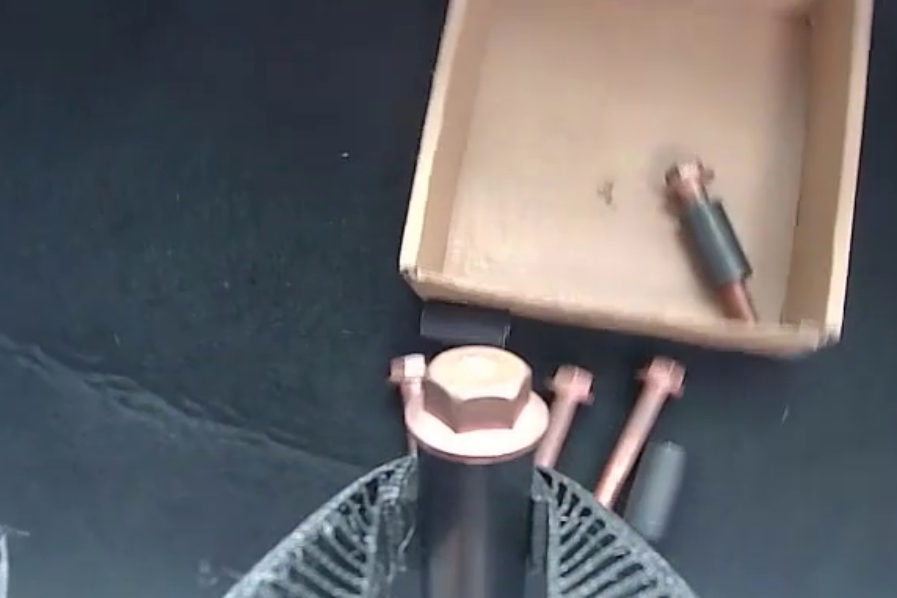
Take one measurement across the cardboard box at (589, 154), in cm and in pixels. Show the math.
True span: about 16.1 cm
Edge pixels: (422, 137), (856, 181)
Span in the image = sqrt((856 - 422)^2 + (181 - 137)^2) = 436 px
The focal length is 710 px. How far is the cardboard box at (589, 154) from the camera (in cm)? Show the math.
Distance from the camera = focal length * true span / span in the image = 710 * 16.1 / 436 = 26.2 cm
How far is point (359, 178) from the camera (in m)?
0.328
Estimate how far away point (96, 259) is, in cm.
33.2
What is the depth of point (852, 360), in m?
0.288
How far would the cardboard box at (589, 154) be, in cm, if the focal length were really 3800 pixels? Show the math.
Distance from the camera = focal length * true span / span in the image = 3800 * 16.1 / 436 = 140.3 cm
